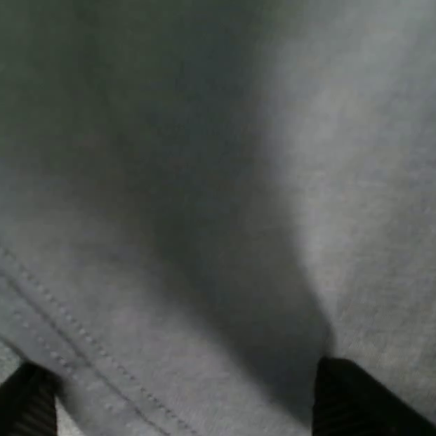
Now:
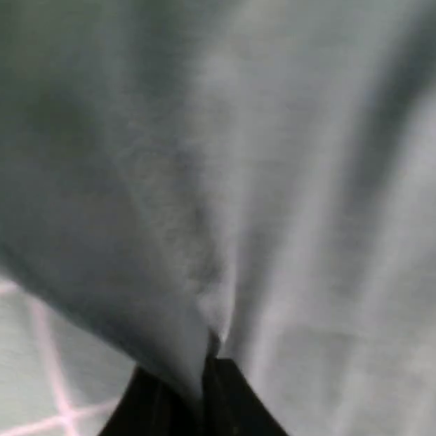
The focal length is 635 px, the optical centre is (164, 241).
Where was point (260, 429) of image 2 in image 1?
on the gripper
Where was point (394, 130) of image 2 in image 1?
out of view
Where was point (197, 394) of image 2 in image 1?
on the gripper
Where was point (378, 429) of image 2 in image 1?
out of view
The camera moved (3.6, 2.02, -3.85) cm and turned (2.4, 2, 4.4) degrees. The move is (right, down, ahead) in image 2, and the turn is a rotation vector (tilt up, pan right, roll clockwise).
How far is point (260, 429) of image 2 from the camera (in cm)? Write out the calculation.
In image 1: it moves with the camera, so can't triangulate
Depth by eye ≈ 8.8 cm
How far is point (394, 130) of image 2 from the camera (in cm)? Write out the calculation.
In image 1: out of view, so can't triangulate
Depth by eye ≈ 12.7 cm
